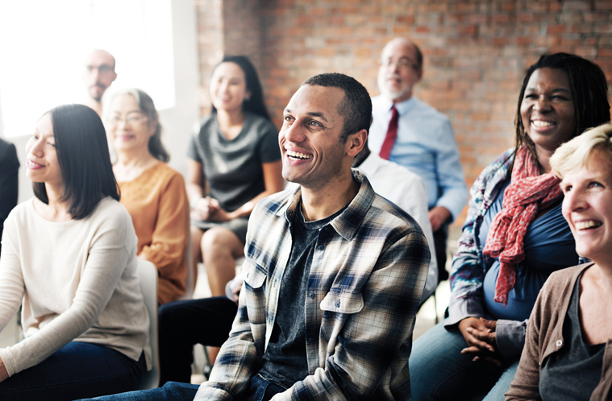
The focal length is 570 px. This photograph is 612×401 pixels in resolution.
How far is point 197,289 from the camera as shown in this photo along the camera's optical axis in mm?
4058

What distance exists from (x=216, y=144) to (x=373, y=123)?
930 millimetres

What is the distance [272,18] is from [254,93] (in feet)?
7.91

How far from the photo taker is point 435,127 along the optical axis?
128 inches

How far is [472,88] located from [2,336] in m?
4.07

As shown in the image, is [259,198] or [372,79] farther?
[372,79]

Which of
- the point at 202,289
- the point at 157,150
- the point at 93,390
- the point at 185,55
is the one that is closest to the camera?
the point at 93,390

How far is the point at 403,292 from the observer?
4.29ft

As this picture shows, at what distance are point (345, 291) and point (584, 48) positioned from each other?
4.36 meters

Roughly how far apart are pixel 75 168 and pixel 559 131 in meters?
1.53

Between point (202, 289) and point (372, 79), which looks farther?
point (372, 79)

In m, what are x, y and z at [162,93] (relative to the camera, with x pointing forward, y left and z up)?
(4.98, 1.25, 0.94)

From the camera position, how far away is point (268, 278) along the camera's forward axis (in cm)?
149

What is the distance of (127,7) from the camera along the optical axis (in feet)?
15.1

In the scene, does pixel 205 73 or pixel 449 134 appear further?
pixel 205 73

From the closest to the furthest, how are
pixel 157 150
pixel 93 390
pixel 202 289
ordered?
pixel 93 390 → pixel 157 150 → pixel 202 289

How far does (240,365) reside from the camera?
1466 mm

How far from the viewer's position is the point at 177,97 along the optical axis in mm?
5015

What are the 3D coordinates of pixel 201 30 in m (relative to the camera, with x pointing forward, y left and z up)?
(5.03, 0.92, 1.50)

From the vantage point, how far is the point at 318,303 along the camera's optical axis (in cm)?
137

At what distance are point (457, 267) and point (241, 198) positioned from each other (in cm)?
167

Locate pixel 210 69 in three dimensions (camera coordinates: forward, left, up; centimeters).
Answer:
(508, 85, 117)

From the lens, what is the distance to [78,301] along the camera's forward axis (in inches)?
65.5
